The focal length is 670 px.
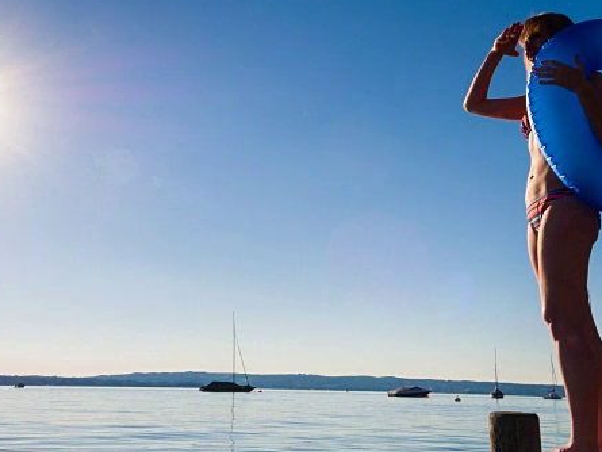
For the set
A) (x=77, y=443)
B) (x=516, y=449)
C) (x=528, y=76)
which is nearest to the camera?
(x=516, y=449)

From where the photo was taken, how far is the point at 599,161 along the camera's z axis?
10.9ft

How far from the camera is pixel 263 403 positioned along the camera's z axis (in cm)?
7049

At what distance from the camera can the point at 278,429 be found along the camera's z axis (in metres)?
26.2

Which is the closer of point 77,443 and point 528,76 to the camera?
point 528,76

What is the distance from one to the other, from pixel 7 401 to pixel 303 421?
45.3 m

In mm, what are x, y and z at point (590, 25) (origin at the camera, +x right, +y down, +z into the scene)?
(1482, -1031, 3532)

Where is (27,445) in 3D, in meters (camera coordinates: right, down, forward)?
(-7.12, 5.73, 17.17)

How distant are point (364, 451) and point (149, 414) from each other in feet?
79.1

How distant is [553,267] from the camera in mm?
3475

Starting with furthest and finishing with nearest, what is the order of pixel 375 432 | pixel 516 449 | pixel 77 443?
1. pixel 375 432
2. pixel 77 443
3. pixel 516 449

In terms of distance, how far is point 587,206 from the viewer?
347cm

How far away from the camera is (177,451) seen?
16248 millimetres

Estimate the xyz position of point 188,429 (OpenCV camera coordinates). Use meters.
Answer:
(-4.27, 7.73, 25.32)

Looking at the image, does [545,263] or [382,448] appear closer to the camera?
[545,263]

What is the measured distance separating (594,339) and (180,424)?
27.7 metres

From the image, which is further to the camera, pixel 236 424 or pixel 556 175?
pixel 236 424

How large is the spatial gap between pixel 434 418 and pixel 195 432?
79.8 ft

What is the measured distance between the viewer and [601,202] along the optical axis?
3317mm

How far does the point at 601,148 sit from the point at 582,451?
1466 mm

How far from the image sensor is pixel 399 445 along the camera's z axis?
2007 centimetres

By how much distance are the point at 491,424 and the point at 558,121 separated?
1.50 meters

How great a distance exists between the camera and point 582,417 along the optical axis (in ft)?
10.9
